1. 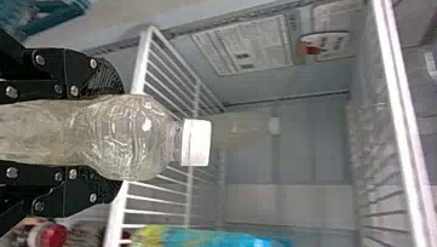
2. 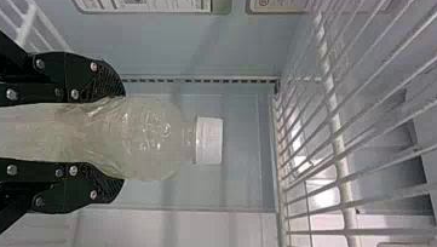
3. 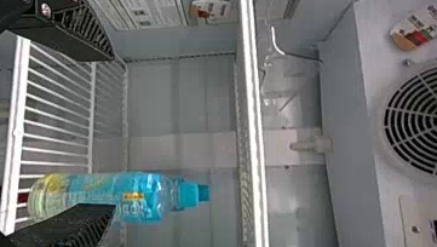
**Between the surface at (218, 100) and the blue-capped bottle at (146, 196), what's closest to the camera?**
the blue-capped bottle at (146, 196)

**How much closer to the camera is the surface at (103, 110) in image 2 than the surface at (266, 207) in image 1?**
41.0 centimetres

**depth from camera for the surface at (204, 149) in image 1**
16.1 centimetres

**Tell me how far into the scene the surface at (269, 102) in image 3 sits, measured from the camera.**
63.9 centimetres

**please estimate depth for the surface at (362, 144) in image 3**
44.5 centimetres

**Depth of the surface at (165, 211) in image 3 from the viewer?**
31.4 centimetres

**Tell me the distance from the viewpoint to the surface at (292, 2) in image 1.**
34.2 centimetres

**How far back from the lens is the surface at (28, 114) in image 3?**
52.0 centimetres

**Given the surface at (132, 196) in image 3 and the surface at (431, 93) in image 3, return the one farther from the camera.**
the surface at (431, 93) in image 3

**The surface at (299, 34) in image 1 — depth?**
39.8 centimetres

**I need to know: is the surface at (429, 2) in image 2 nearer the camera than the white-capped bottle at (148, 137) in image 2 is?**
no

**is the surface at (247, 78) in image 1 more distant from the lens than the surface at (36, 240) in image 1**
yes

